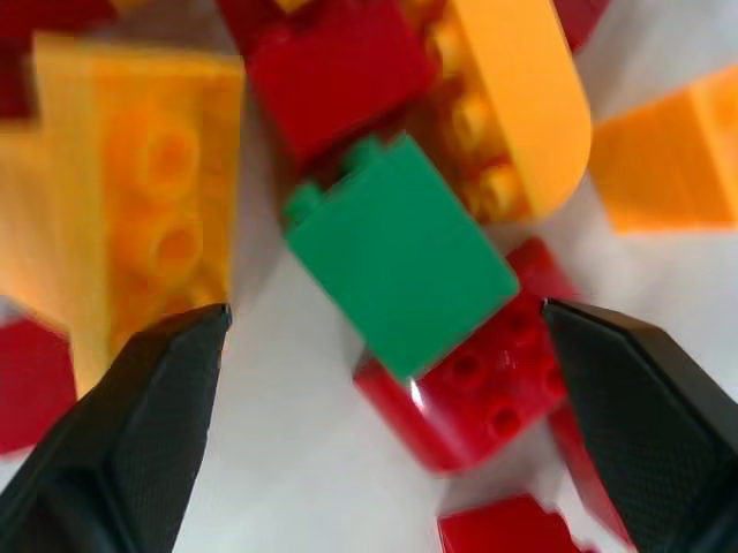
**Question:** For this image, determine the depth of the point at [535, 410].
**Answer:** approx. 101 millimeters

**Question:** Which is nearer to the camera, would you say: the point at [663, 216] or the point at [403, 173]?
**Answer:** the point at [403, 173]

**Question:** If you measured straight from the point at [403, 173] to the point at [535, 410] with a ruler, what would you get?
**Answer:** approx. 60 millimeters

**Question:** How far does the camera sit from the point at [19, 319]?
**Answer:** approx. 94 millimeters

